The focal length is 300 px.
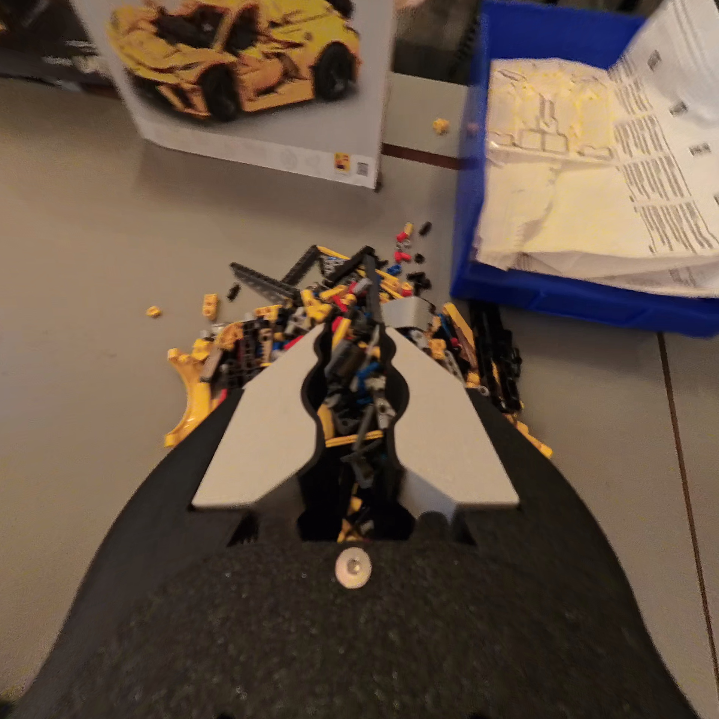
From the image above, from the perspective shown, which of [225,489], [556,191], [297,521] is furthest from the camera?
[556,191]

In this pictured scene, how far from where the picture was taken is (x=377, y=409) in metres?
0.192

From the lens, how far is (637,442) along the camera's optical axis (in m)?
0.228

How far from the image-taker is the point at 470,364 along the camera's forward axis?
23.0 cm

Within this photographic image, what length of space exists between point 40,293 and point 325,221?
256 millimetres

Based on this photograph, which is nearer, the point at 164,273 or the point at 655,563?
the point at 655,563

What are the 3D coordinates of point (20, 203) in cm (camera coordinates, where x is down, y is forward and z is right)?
(-15.3, 29.6, -33.3)

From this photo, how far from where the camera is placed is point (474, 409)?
0.087 metres

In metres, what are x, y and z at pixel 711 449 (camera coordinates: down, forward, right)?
(0.068, 0.228, 0.266)

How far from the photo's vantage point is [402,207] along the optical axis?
1.041 ft

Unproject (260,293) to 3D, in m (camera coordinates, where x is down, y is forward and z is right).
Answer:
(-0.059, 0.267, -0.087)

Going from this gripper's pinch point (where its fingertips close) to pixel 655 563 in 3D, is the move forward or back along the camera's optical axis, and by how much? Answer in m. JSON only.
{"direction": "forward", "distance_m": 0.045}

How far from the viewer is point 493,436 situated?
78 millimetres

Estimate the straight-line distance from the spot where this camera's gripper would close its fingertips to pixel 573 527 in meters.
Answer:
0.113

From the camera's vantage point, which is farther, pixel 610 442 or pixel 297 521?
pixel 610 442

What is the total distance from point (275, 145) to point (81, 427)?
308mm

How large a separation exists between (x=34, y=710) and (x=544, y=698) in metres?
0.066

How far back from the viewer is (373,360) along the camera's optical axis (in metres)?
0.207

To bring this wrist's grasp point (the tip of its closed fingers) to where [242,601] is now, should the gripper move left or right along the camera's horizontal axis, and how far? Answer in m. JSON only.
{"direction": "left", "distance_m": 0.017}

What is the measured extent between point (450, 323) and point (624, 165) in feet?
0.655

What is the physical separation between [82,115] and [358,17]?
351 mm

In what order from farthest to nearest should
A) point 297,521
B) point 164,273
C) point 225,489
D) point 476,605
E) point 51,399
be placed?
point 164,273, point 51,399, point 297,521, point 225,489, point 476,605

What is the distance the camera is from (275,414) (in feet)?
0.278

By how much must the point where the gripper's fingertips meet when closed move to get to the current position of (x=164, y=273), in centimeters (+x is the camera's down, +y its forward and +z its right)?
(-6.2, 11.8, -17.4)

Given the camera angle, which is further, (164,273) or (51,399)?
(164,273)

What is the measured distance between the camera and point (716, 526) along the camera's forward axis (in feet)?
0.680

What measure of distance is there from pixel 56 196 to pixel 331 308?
0.319 m
